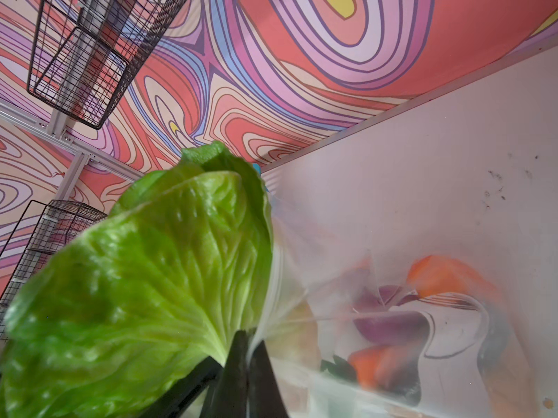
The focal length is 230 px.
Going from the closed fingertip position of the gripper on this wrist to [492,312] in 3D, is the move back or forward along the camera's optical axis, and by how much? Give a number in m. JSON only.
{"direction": "forward", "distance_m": 0.192}

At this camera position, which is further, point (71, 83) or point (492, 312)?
point (71, 83)

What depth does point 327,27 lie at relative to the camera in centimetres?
38.4

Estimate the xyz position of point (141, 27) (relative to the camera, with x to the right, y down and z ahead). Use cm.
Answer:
(-24.8, -30.7, 39.3)

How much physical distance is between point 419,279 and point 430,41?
0.336m

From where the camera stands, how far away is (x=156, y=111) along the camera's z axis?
0.553 meters

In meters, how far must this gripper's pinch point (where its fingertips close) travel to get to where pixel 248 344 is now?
0.016

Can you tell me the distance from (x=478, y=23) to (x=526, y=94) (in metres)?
0.114

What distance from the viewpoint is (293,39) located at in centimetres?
40.0

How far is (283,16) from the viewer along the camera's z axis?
0.373 metres

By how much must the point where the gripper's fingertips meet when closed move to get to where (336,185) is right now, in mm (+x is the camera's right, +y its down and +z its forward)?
(123, -94, 390)

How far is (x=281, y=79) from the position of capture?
461 mm

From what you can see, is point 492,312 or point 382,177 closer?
point 492,312

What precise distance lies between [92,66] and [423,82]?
0.628m

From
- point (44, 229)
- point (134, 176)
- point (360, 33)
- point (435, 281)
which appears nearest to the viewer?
point (435, 281)

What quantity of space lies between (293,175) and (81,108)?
1.743ft

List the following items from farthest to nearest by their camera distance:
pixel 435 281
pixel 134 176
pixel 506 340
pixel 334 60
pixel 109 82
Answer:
pixel 134 176 → pixel 109 82 → pixel 334 60 → pixel 435 281 → pixel 506 340

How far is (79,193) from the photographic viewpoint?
2.121 feet

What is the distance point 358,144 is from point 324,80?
132mm

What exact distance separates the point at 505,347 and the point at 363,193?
24.5 centimetres

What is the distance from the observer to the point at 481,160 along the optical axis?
0.354 m

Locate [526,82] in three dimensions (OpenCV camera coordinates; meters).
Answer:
(0.325, -0.158, 0.360)

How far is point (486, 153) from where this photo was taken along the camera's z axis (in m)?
0.354

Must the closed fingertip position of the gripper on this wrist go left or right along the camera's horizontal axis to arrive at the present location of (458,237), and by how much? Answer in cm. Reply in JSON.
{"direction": "right", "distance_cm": 24.1}

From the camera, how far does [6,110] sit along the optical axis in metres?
0.528

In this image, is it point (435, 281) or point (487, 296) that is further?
point (435, 281)

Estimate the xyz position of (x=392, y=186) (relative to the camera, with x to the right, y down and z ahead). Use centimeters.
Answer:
(18.3, -3.4, 41.4)
